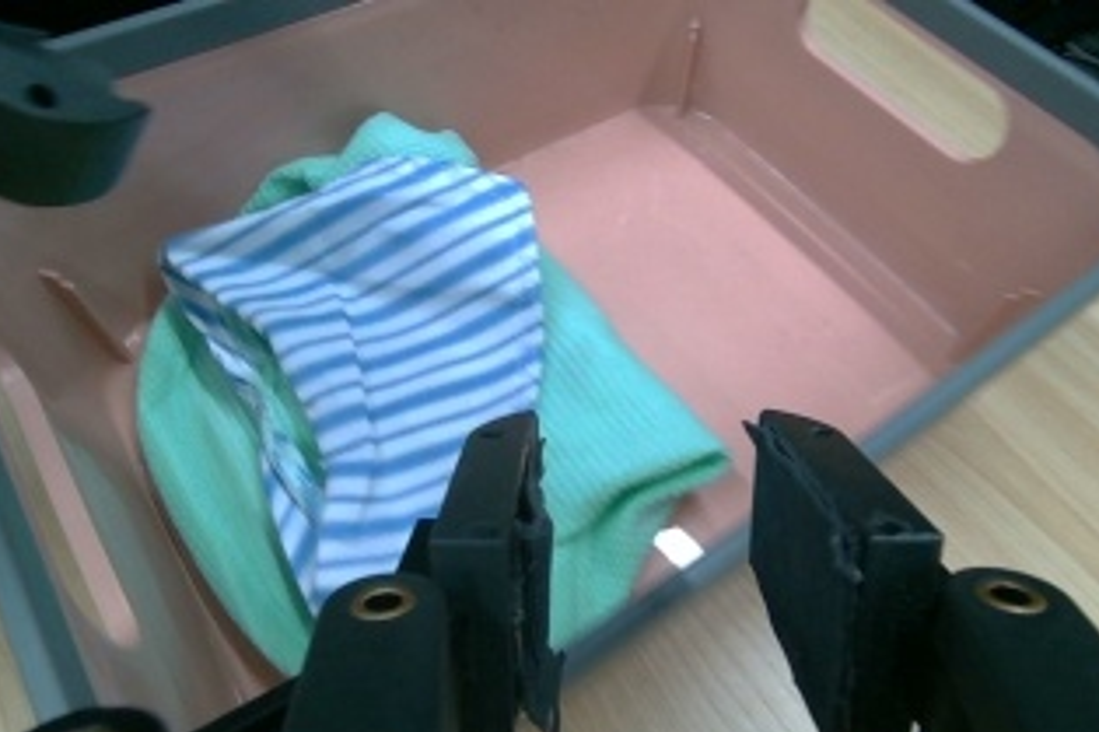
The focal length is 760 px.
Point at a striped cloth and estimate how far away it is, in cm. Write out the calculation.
Position in the image: (355, 292)
Endpoints: (253, 419), (536, 297)
Apparent span = √((536 − 253)² + (419 − 297)²) = 308 px
Physical span ≈ 8.5 cm
Distance from the camera = focal length × physical span / apparent span = 760 × 8.5 / 308 = 21.0 cm
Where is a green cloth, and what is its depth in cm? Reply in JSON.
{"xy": [631, 453], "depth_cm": 20.5}
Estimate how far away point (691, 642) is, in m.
0.21
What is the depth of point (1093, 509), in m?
0.24
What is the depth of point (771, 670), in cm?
20.7
